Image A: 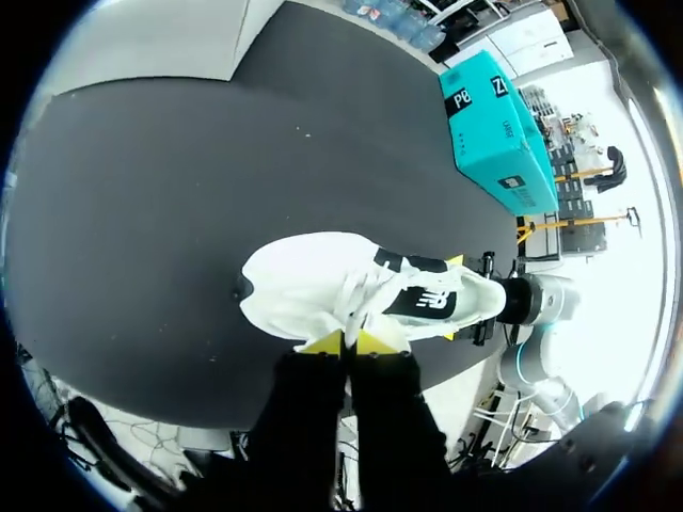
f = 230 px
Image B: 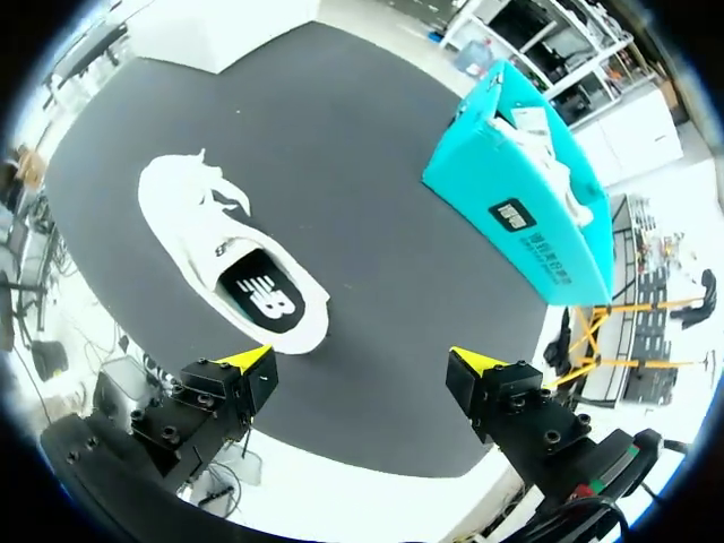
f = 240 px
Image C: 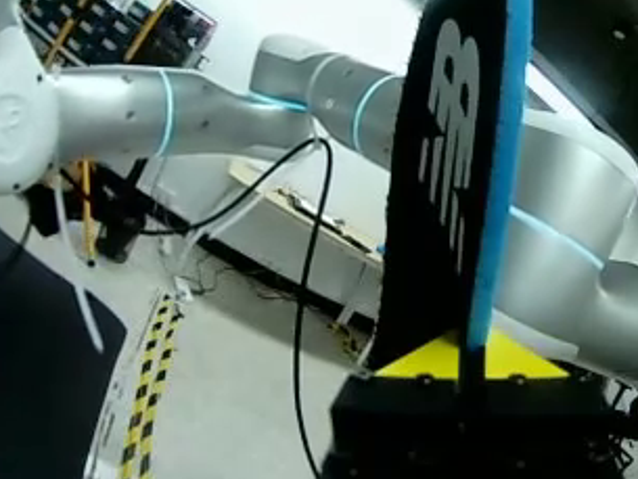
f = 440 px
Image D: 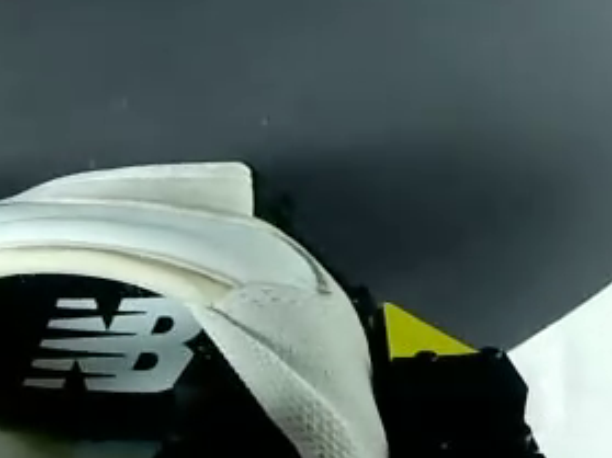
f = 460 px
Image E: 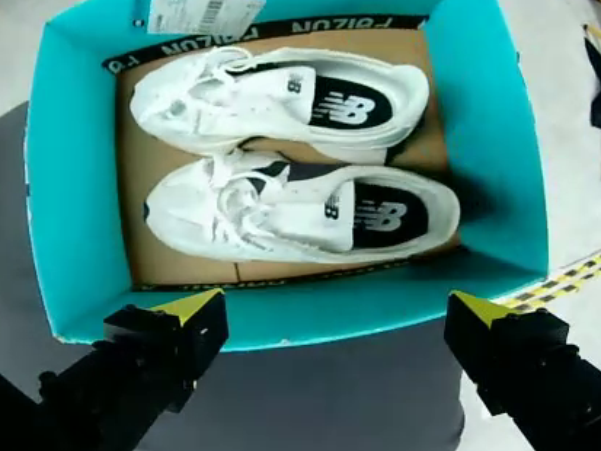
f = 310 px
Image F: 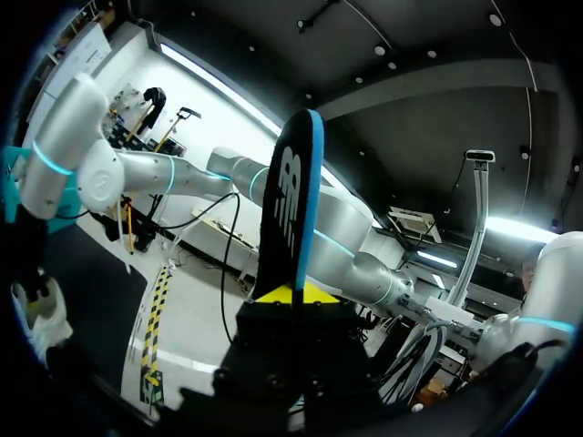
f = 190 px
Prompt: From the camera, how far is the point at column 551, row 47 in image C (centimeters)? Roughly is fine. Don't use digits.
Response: two hundred seventy-one centimetres

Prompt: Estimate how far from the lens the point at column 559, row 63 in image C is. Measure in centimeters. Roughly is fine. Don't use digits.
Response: two hundred seventy-seven centimetres

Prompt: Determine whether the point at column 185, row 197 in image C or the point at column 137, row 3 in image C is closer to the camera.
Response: the point at column 137, row 3 in image C

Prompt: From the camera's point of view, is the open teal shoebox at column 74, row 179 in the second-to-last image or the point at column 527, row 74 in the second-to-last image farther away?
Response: the point at column 527, row 74 in the second-to-last image

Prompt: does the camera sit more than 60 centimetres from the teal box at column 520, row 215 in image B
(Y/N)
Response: N

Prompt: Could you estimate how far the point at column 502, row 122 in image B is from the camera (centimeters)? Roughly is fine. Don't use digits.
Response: thirty-four centimetres

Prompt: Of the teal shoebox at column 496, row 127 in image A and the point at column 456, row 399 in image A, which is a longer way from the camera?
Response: the point at column 456, row 399 in image A

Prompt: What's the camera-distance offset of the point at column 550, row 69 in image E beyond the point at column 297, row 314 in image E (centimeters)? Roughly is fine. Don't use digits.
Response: seventy-nine centimetres

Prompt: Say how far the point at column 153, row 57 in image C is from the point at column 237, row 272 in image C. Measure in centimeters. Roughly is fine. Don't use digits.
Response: one hundred sixty-six centimetres

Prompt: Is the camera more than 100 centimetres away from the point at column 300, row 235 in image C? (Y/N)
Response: Y

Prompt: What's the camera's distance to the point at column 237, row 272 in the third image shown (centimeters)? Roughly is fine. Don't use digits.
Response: three hundred thirty-eight centimetres

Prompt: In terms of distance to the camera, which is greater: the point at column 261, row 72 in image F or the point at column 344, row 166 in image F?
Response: the point at column 344, row 166 in image F

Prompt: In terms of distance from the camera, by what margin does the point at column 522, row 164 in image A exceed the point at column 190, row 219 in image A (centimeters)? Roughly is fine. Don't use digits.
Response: twelve centimetres

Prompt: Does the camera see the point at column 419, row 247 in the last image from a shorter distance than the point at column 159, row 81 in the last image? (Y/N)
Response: N

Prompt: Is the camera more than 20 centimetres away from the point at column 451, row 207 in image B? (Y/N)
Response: Y

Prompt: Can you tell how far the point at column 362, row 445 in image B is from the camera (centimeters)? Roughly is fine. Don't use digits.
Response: twenty-six centimetres

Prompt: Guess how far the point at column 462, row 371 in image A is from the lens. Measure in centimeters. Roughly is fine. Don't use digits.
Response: thirty-eight centimetres

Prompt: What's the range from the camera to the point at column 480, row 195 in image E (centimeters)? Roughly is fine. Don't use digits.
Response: twenty-six centimetres

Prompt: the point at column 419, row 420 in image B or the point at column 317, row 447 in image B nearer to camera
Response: the point at column 317, row 447 in image B

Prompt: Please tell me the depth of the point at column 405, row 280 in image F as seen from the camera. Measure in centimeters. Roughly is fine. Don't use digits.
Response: forty-eight centimetres

